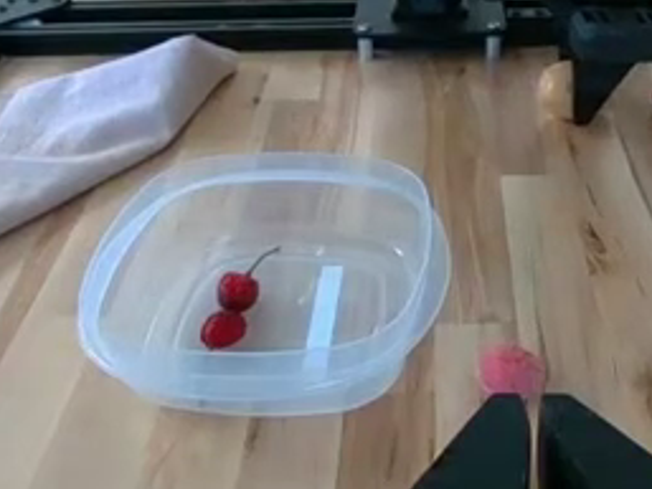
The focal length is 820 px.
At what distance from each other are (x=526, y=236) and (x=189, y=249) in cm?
20.1

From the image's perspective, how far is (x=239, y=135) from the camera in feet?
2.027

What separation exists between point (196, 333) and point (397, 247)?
126 mm

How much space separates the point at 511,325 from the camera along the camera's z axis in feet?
1.400

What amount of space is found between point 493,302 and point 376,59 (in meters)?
0.320

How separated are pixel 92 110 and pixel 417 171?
0.765 ft

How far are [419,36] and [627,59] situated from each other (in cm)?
21.5

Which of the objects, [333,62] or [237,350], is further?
[333,62]

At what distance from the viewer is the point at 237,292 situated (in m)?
0.453

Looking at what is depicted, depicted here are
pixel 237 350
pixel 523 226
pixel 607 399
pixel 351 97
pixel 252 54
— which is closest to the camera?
pixel 607 399

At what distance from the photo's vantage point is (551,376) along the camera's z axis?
1.294 feet

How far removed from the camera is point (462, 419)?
37.9 centimetres

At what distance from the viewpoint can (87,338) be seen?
0.429 metres

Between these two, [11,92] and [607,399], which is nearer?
[607,399]

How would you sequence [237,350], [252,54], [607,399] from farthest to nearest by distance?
[252,54]
[237,350]
[607,399]

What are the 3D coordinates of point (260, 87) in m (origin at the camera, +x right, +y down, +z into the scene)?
(-0.048, -0.123, 0.676)

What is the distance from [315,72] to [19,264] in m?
0.288

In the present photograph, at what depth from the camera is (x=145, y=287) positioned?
1.583 ft

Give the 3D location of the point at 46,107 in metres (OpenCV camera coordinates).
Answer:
(-0.193, -0.096, 0.633)

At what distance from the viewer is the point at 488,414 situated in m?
0.095

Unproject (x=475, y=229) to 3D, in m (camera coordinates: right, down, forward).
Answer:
(0.093, -0.009, 0.499)

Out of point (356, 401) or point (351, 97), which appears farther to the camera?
point (351, 97)

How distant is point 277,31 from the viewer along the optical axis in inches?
28.65
